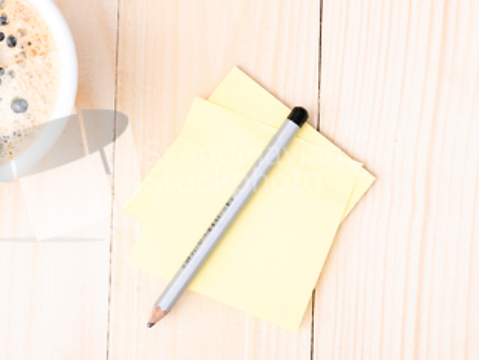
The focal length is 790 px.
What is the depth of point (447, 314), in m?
0.34
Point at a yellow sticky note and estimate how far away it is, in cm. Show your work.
Position in the image: (252, 108)
Endpoints: (125, 204), (320, 133)
Size in pixels = √((320 - 125)² + (204 - 133)²) = 208 px
Real size ≈ 9.0 cm
Depth = focal length × real size / size in pixels = 790 × 9.0 / 208 = 34.2 cm
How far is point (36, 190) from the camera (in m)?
0.34
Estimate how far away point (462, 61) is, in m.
0.34
